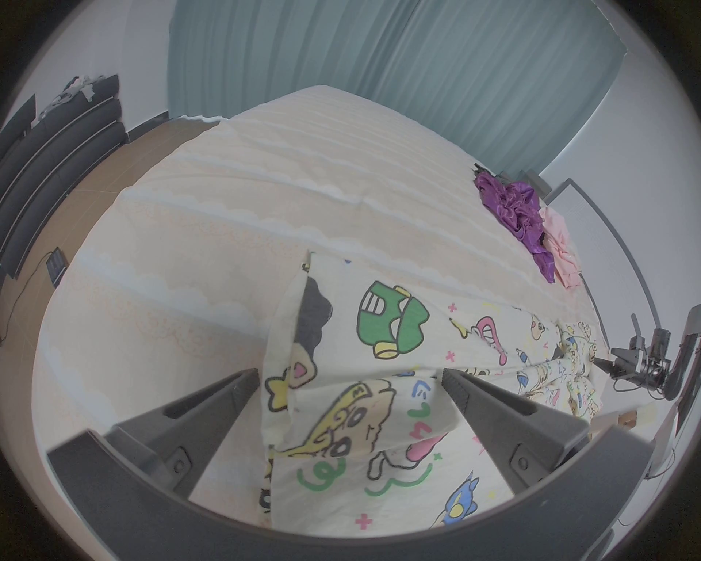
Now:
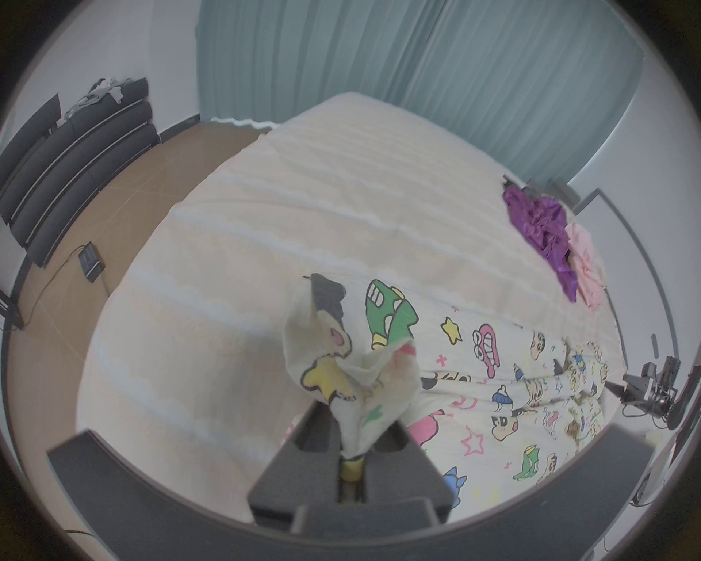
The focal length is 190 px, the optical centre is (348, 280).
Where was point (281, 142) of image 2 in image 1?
[242, 124]
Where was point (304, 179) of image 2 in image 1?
[261, 155]
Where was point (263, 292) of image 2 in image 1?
[202, 266]
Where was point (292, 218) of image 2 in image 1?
[243, 190]
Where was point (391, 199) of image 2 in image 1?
[356, 175]
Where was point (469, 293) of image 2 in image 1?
[445, 267]
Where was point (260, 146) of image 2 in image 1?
[220, 128]
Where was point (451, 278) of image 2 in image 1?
[423, 251]
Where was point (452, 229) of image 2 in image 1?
[422, 205]
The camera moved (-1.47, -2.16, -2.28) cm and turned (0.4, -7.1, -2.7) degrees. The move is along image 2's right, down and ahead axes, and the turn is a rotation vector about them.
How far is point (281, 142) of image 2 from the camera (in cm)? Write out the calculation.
In image 1: (242, 124)
Lens distortion: too large to triangulate
Depth ~ 26.5 cm
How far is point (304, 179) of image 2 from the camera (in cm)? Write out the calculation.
In image 1: (261, 155)
Lens distortion: too large to triangulate
Depth ~ 21.9 cm
